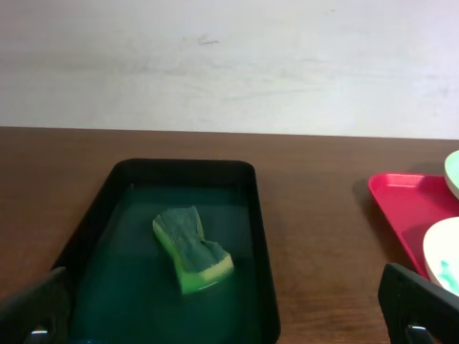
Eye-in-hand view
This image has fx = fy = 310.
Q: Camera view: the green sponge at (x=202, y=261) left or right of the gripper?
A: left
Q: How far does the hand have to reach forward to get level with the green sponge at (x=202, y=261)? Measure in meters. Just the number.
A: 0.153
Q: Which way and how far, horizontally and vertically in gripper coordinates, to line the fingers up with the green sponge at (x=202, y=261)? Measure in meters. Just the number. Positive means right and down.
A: [-0.025, 0.130]
